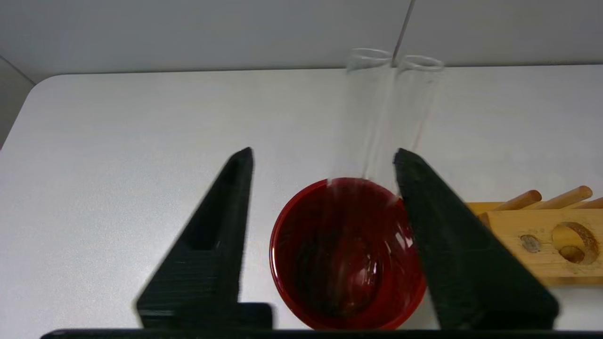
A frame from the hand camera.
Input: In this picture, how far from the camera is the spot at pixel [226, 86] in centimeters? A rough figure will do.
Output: 33
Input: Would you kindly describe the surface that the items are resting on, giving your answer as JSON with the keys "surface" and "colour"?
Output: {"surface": "smooth, flat tabletop", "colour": "white"}
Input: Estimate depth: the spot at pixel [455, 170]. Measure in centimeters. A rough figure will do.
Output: 28
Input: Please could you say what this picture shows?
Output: The picture shows two dark gripper fingers with clear tubes between them, above a dark red cup on a pale surface, with a wooden object with holes and pegs off to the right.
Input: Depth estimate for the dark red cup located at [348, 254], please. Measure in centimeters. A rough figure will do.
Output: 23
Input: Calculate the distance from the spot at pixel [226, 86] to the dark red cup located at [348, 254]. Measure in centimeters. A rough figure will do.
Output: 21
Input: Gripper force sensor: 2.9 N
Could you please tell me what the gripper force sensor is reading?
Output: The gripper force sensor is reading 2.9 N.
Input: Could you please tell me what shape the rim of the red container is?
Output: The rim of the red container is round.
